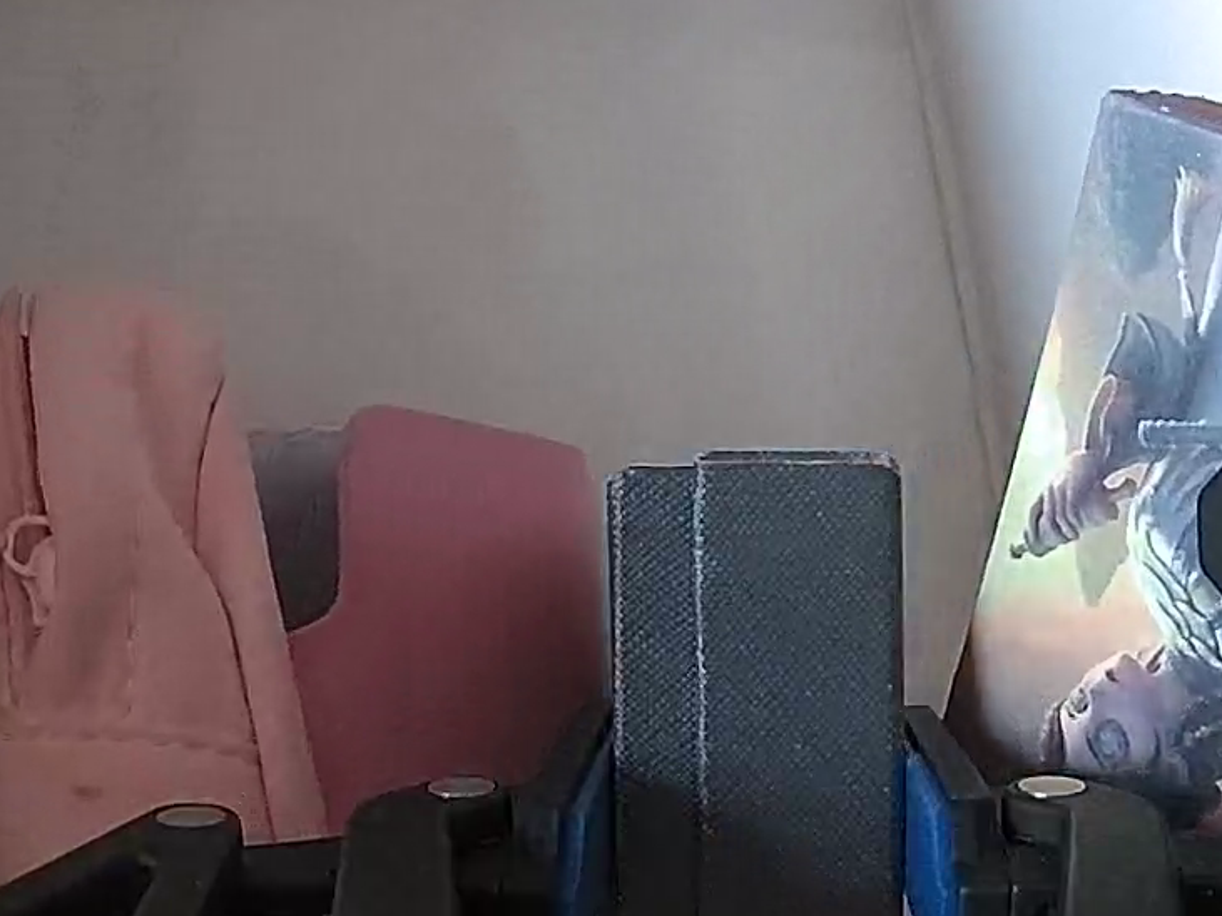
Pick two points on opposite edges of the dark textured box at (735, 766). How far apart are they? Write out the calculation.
True span ~ 3.2 cm
Opposite edges: (612, 768), (905, 765)
Span in the image = sqrt((905 - 612)**2 + (768 - 765)**2) = 293 px
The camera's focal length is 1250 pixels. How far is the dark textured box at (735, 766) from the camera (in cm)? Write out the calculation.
Depth = focal length * true span / span in the image = 1250 * 3.2 / 293 = 13.7 cm
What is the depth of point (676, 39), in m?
0.239
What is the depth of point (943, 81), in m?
0.261
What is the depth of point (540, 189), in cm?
22.0
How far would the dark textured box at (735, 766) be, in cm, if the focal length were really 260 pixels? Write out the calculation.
Depth = focal length * true span / span in the image = 260 * 3.2 / 293 = 2.8 cm
